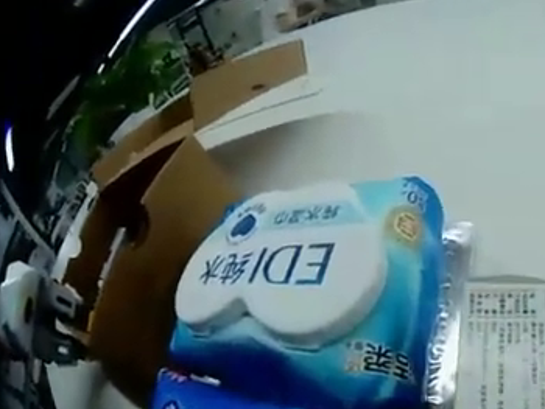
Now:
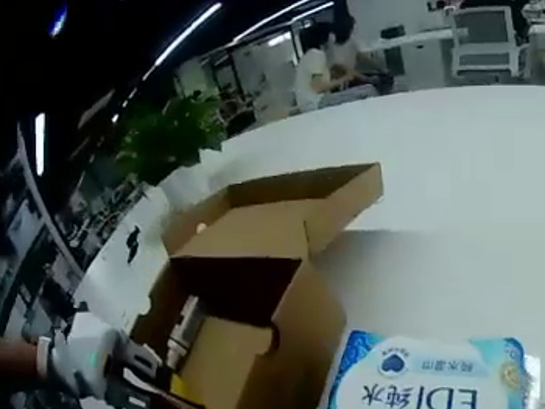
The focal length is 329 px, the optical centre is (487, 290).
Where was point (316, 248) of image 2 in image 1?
[203, 119]
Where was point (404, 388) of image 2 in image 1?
[244, 253]
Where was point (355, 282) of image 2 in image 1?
[268, 171]
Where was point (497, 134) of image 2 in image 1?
[455, 25]
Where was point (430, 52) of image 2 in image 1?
out of view
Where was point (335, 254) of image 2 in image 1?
[256, 150]
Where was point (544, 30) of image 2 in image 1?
out of view
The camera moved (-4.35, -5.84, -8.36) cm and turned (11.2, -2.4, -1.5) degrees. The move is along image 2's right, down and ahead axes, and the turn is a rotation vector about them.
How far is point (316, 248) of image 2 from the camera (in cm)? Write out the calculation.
In image 1: (203, 119)
Lens distortion: too large to triangulate
Estimated depth ≈ 25.1 cm
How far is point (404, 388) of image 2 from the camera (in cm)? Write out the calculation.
In image 1: (244, 253)
Lens distortion: too large to triangulate
Estimated depth ≈ 19.9 cm
